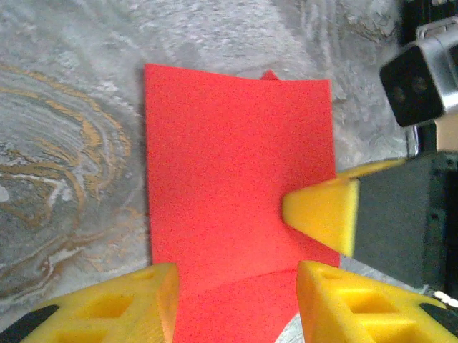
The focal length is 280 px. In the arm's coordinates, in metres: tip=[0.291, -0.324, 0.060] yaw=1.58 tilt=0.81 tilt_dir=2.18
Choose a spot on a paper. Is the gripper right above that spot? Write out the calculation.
Paper: pixel (229, 179)
Going straight down, the gripper lands at: (175, 249)
Gap right in the picture: about 0.027 m
Gap up in the picture: about 0.031 m
Picture right, in the arm's axes = (cos(yaw), sin(yaw)) = (cos(1.58), sin(1.58)) = (-0.009, 1.000)
Picture up, in the arm's axes = (-sin(yaw), cos(yaw)) = (-1.000, -0.009)
Move = gap right * picture right + gap up * picture up = 0.027 * (-0.009, 1.000) + 0.031 * (-1.000, -0.009) = (-0.031, 0.027) m
Target = tip + move = (0.291, -0.324) + (-0.031, 0.027) = (0.260, -0.297) m
Length of the move = sqrt((-0.031)^2 + 0.027^2) = 0.041 m
Lined up (within 0.02 m)? 0.041 >= 0.02, so no
